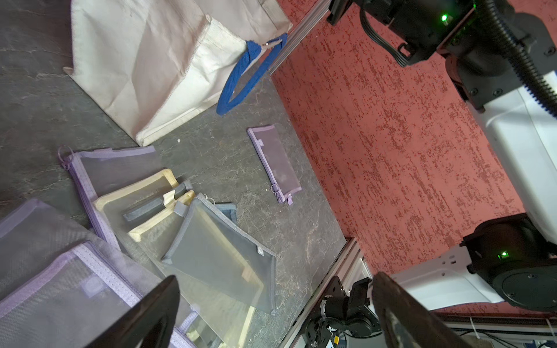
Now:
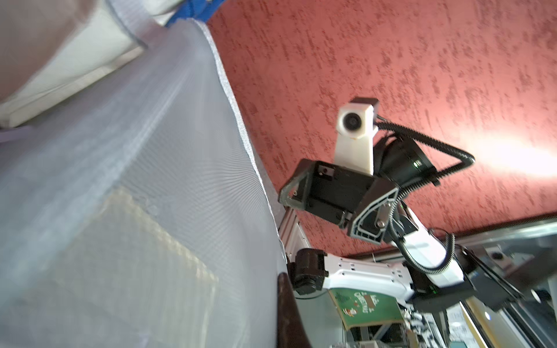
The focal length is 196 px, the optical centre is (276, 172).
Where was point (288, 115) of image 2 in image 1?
[350, 141]
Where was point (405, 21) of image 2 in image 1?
hidden
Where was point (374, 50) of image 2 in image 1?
hidden
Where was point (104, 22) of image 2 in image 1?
[194, 74]
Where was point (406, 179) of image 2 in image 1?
moved
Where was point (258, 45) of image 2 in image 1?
[320, 79]
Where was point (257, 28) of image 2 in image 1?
[319, 66]
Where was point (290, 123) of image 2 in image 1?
[351, 149]
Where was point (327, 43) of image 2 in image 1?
[391, 66]
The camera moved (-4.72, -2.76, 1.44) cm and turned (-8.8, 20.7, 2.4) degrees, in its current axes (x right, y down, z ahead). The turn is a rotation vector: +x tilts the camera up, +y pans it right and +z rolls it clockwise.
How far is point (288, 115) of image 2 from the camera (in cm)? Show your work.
Match in image 1: (350, 141)
Lens distortion: small
Without the rotation = (350, 141) rotated by (8.8, -20.7, -2.4) degrees = (275, 110)
Disparity in x = 275 - 288 = -13 px
Pixels from centre = 275 - 276 = -1 px
Depth = (focal length × move right - pixels from centre × move ahead) / disparity = (196 × (-4.72) - (-1) × 1.44) / (-13) = (-925.12 - (-1.44)) / (-13) = -923.68 / (-13) = 71.1 cm
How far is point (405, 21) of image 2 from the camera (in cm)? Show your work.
Match in image 1: hidden, so can't triangulate
Estimated depth ≈ 53.2 cm
